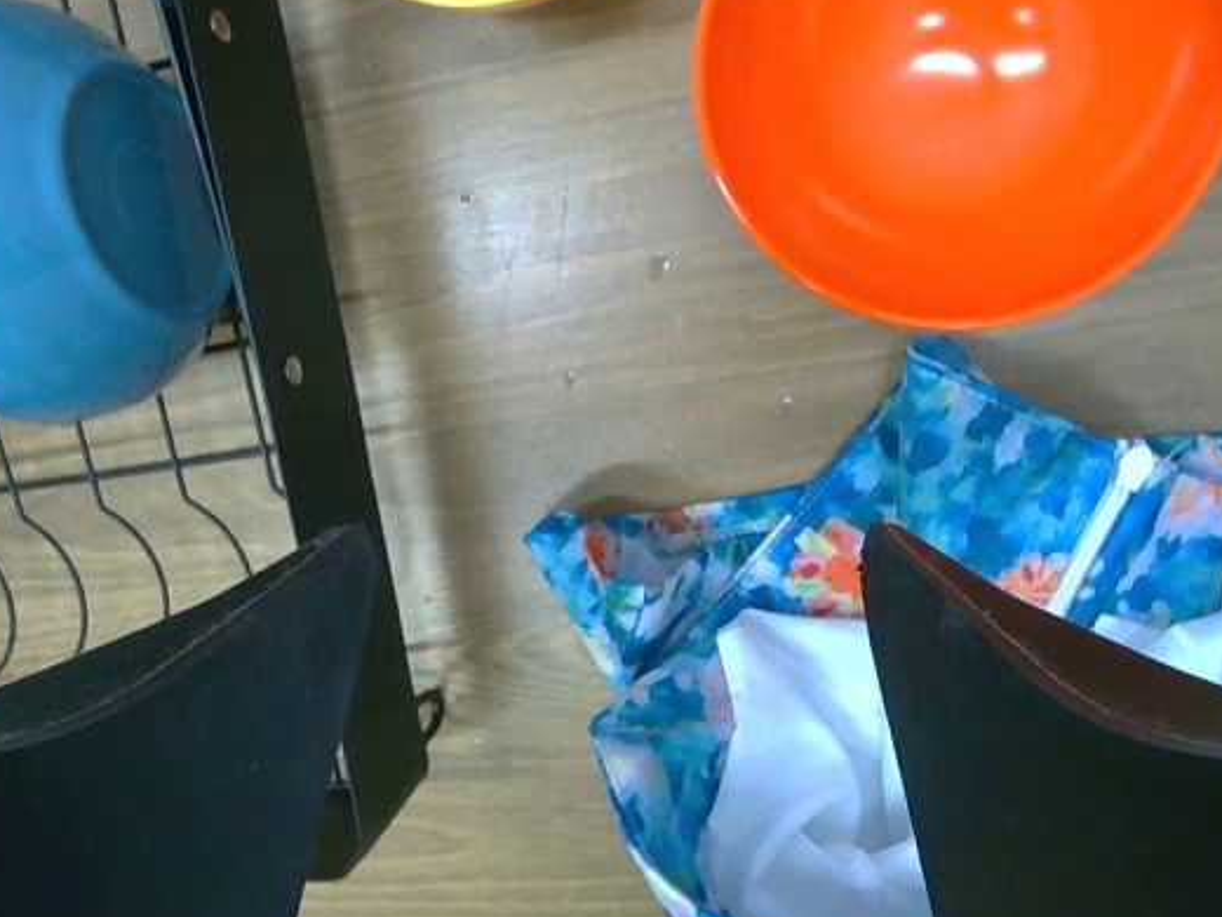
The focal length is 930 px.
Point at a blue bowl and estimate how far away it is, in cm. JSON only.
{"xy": [62, 278], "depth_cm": 22.1}
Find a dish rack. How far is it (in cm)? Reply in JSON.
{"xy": [41, 539], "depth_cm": 35.8}
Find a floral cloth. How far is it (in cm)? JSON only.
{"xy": [985, 473], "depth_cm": 24.0}
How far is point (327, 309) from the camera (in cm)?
28.3
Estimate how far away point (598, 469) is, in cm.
30.9
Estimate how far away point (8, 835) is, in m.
0.065
